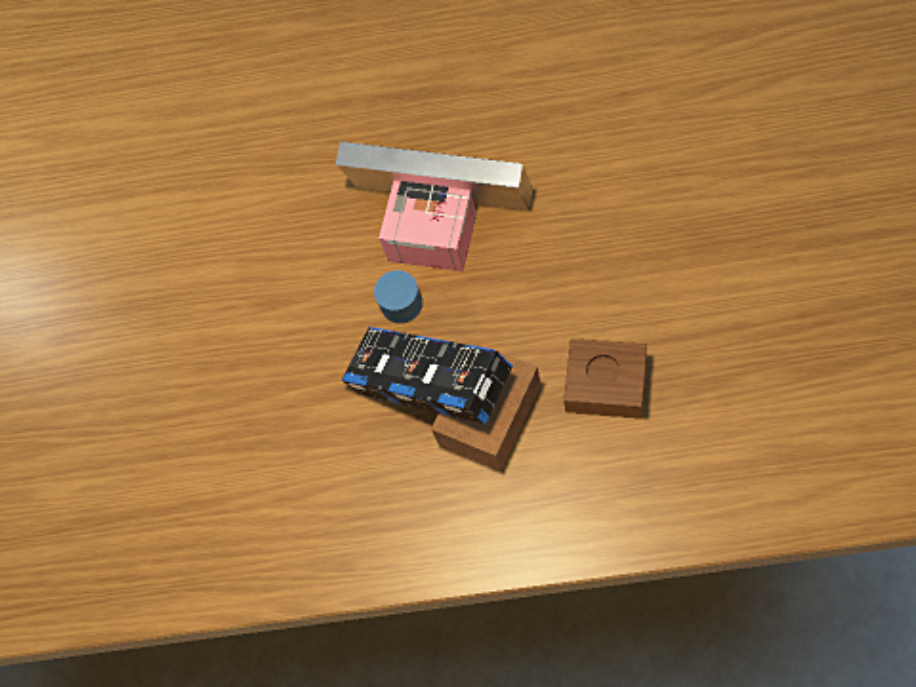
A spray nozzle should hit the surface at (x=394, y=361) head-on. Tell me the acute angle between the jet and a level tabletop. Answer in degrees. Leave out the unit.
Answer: 63
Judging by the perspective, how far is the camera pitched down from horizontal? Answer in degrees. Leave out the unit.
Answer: 66
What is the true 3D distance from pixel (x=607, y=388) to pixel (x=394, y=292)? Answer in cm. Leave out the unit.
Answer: 20.4
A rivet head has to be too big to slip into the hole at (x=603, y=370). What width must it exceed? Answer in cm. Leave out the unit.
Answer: 2.8
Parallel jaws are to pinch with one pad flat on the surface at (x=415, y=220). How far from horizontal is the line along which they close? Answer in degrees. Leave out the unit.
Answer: 90
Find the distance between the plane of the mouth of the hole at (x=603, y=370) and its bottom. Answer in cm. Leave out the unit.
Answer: 0.6
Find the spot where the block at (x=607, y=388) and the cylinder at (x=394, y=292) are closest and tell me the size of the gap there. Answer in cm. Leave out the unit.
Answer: 13.9
